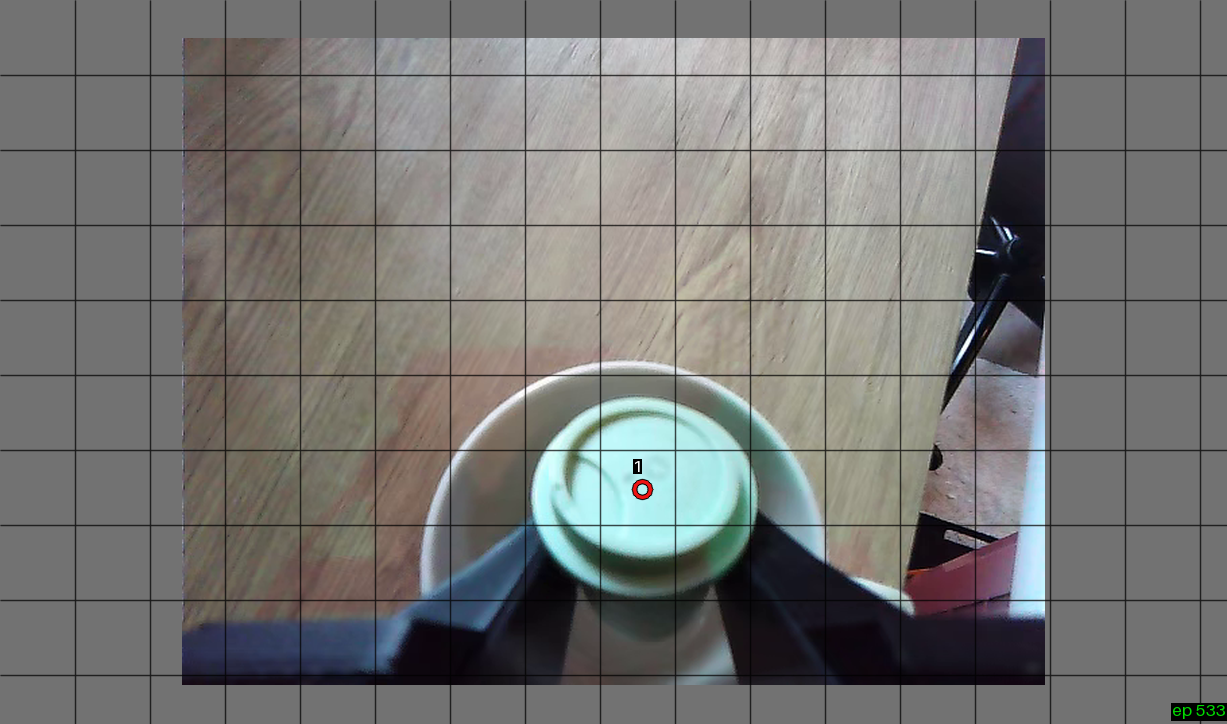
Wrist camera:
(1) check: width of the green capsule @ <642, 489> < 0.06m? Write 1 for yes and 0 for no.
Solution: 1
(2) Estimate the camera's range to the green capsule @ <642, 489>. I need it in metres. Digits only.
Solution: 0.094
